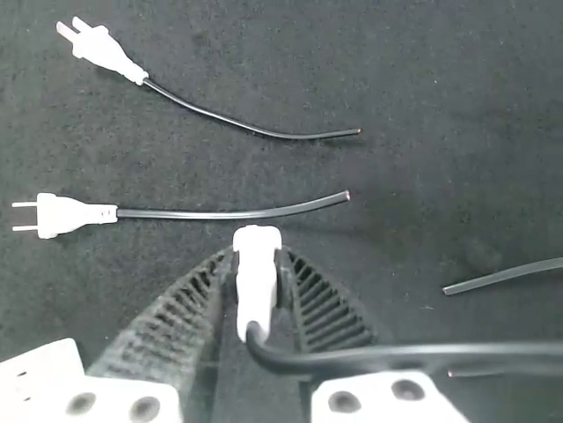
Question: How much distance separates the camera from pixel (296, 144)? Tell me briefly.
Answer: Pixel (296, 144) lies at roughly 221 mm from the camera.

Question: Estimate how far from the lens pixel (31, 270) is. Tell me briefly.
Answer: Judging by eye, pixel (31, 270) is 216 mm from the camera.

Question: Compute the depth of pixel (424, 243) in camera coordinates. Tell me briefly.
Answer: Judging by eye, pixel (424, 243) is 211 mm from the camera.

Question: Pixel (344, 120) closer than 400 mm to the lens?
Answer: Yes.

